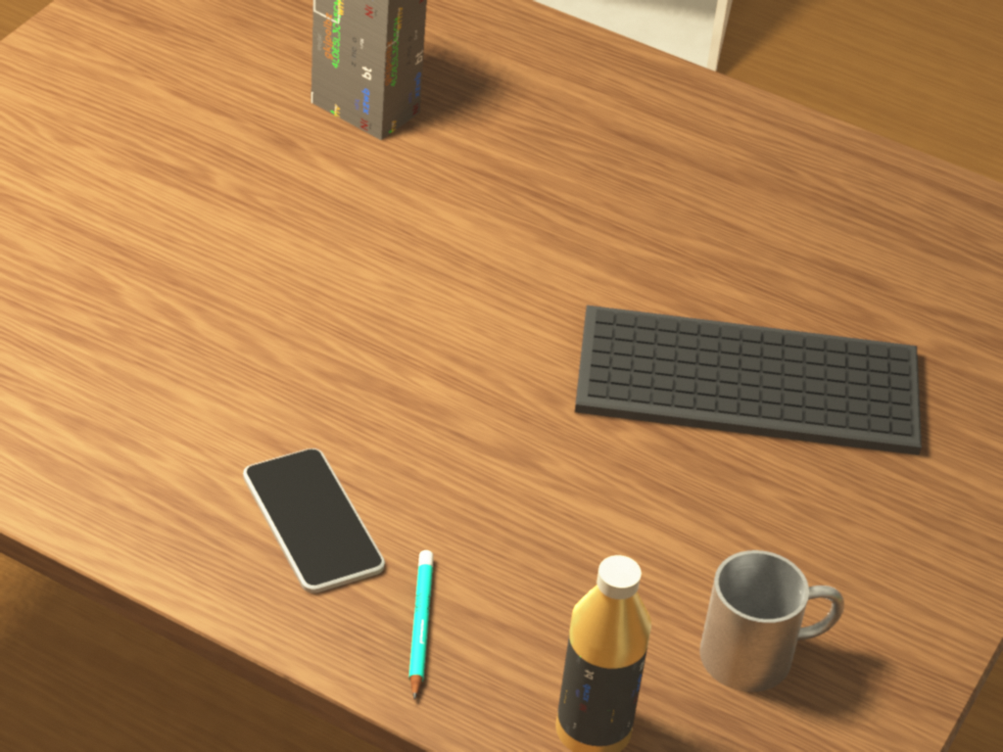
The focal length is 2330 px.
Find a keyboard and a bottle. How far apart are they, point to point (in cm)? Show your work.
Keyboard: at (749, 380), depth ≈ 205.3 cm
Bottle: at (604, 662), depth ≈ 168.5 cm
Offset in the image plane ≈ 24.9 cm
Depth offset = 205.3 − 168.5 = 36.8 cm
Straight-line distance = √(offset in the image plane² + depth offset²) = √(24.9² + 36.8²) = 44.4 cm
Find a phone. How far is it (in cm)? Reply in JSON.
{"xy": [313, 520], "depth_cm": 190.6}
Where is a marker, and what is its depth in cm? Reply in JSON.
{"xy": [420, 621], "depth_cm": 183.3}
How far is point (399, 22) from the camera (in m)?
2.204
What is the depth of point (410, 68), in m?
2.264
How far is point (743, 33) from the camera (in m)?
3.831
